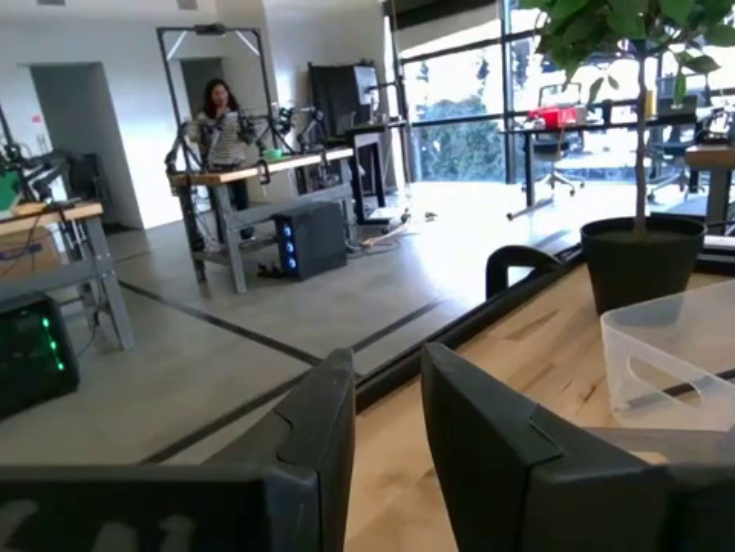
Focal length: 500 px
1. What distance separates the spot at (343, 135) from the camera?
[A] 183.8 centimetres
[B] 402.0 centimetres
[B]
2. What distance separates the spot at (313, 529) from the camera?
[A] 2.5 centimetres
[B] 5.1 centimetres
[B]
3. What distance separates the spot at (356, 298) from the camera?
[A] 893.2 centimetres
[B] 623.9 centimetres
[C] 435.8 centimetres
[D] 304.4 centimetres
[D]
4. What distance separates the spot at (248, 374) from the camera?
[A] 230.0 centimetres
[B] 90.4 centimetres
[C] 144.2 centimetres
[A]
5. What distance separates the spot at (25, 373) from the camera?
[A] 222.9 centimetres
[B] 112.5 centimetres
[A]
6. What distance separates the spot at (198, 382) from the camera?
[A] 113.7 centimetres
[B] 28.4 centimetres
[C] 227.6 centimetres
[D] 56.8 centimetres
[C]
